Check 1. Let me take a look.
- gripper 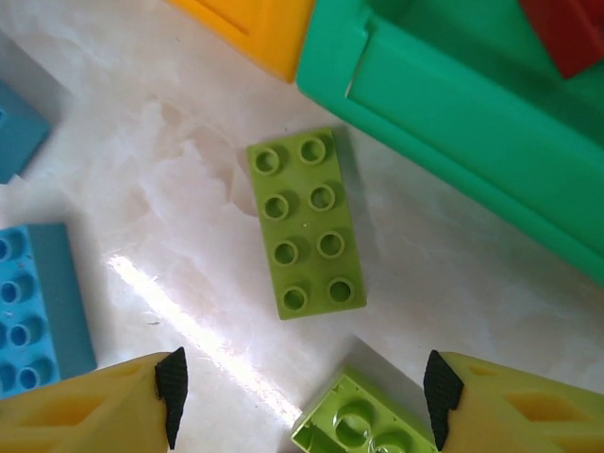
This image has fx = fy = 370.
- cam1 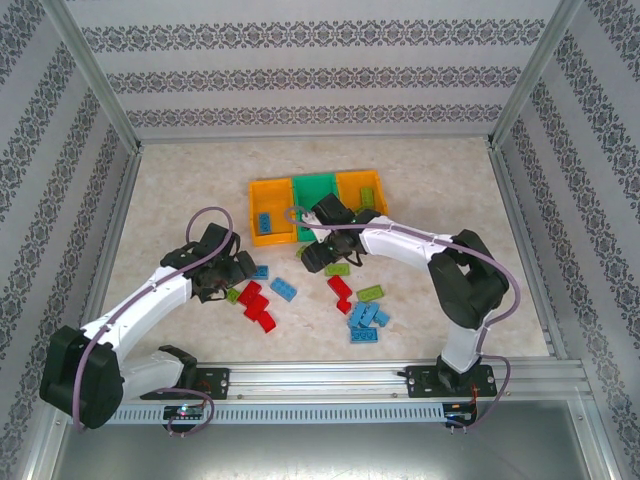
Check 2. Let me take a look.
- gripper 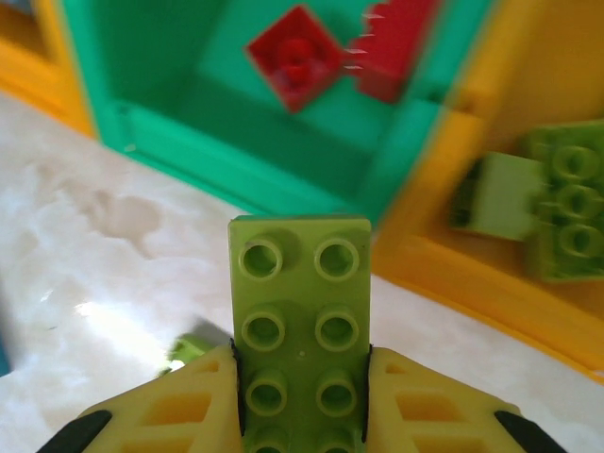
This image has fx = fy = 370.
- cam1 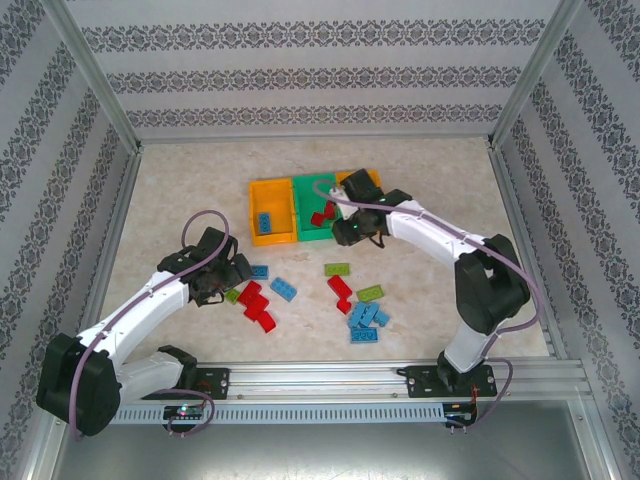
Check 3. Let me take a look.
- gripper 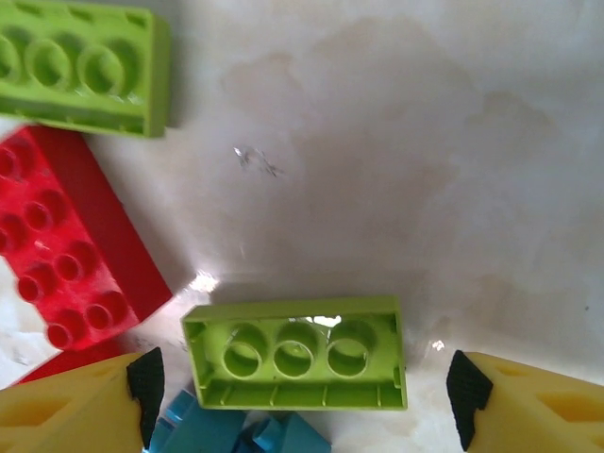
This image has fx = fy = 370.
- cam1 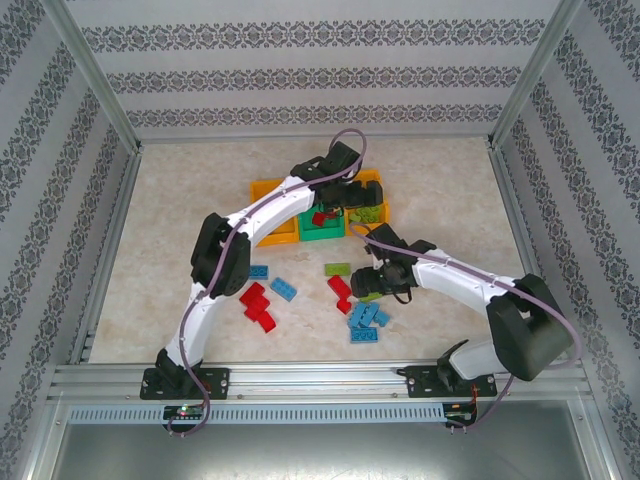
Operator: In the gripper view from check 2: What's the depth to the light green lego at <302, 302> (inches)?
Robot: 3.3 inches
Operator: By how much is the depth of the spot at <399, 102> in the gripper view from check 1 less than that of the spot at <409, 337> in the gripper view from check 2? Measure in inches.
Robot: 3.4 inches
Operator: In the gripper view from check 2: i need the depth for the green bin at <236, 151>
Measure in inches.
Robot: 5.6 inches
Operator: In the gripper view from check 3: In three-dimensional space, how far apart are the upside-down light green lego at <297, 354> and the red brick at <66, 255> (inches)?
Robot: 2.9 inches
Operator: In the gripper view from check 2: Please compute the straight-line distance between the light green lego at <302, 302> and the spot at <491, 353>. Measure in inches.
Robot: 5.4 inches
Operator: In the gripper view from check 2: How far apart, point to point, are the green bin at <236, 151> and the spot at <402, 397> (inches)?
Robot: 4.1 inches
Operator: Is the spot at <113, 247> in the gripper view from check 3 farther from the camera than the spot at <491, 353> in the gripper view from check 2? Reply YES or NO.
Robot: NO
